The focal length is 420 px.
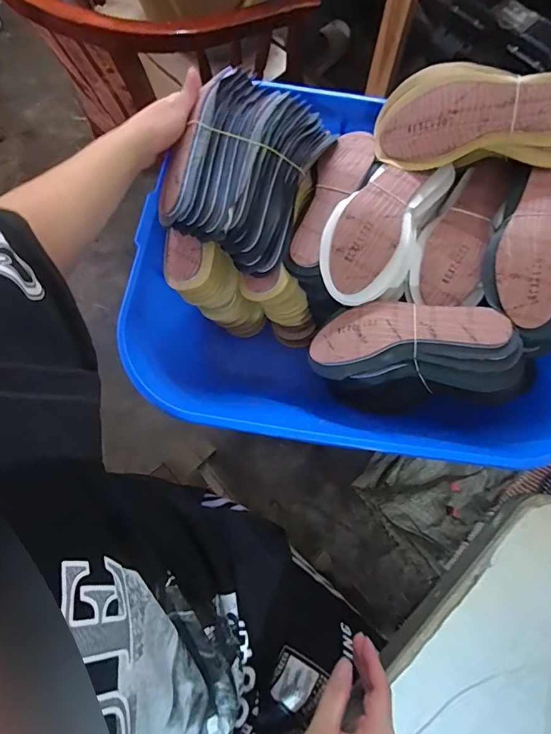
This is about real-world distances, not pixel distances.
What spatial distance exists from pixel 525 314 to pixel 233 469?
83.2 centimetres

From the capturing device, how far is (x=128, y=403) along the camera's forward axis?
1211mm

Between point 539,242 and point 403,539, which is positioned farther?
point 403,539

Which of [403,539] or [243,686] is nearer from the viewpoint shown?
[243,686]

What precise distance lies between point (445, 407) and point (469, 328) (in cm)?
15.9

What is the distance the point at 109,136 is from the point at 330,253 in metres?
0.288

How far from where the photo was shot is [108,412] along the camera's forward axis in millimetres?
1203

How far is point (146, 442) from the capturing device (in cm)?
119.8

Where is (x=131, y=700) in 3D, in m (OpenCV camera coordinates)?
(-0.075, 0.172, 0.226)

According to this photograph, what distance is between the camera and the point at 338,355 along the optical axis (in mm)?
534

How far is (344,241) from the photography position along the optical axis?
52.2 centimetres

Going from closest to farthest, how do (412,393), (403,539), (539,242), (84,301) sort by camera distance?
(539,242), (412,393), (403,539), (84,301)

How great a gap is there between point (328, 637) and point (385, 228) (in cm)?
48.4

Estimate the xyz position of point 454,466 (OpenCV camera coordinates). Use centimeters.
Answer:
(49.3, 27.1, 118.2)

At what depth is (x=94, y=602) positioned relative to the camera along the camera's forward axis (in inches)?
8.61

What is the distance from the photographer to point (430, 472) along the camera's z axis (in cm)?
117.9

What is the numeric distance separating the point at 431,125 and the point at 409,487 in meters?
0.936

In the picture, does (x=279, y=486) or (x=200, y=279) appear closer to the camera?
(x=200, y=279)

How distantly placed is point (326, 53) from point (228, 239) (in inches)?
53.03

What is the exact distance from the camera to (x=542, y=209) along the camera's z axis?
1.614ft

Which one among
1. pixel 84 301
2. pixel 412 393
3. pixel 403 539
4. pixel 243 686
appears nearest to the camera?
pixel 243 686

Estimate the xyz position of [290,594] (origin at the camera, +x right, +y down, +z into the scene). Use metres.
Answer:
(0.017, 0.258, 0.495)

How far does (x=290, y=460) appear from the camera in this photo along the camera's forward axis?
3.924ft
